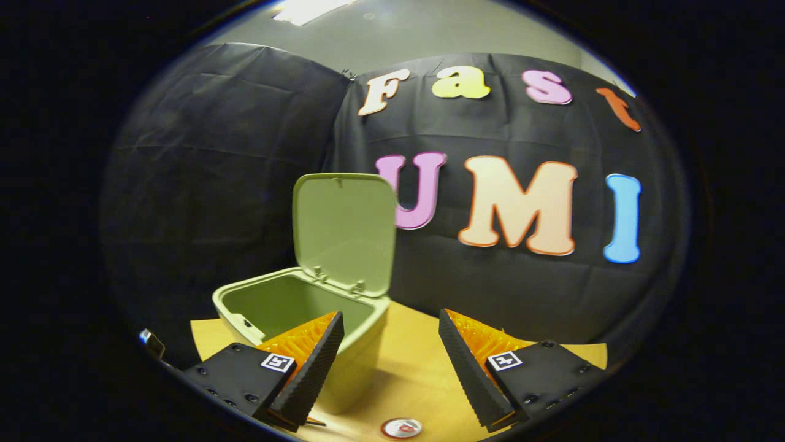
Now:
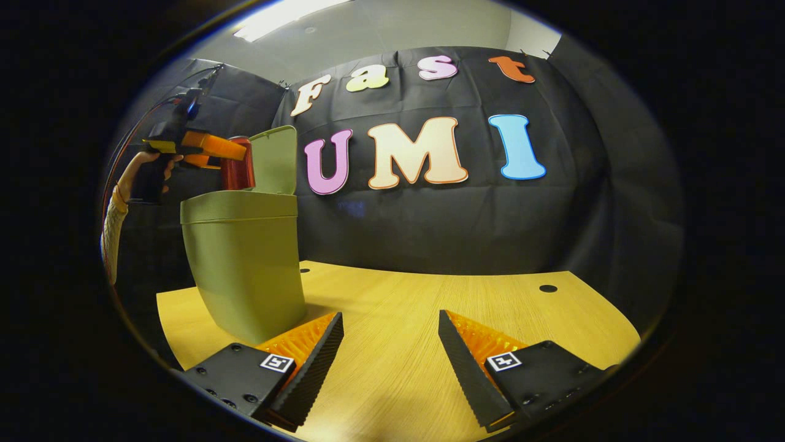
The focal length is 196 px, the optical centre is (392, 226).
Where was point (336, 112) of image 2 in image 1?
[420, 122]
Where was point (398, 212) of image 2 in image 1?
[488, 275]
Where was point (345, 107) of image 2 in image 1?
[433, 118]
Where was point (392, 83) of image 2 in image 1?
[494, 95]
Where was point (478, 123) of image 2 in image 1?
[596, 181]
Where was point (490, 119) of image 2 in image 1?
[609, 178]
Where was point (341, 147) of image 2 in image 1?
[428, 175]
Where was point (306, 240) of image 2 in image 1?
hidden
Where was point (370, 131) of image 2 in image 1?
[469, 162]
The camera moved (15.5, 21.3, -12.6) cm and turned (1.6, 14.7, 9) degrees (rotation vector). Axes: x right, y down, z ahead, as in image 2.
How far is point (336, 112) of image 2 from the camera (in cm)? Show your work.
In image 1: (420, 122)
Lens distortion: too large to triangulate
Depth by eye: about 81.3 cm
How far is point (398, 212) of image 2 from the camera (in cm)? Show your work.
In image 1: (488, 275)
Lens distortion: too large to triangulate
Depth by eye: about 72.7 cm
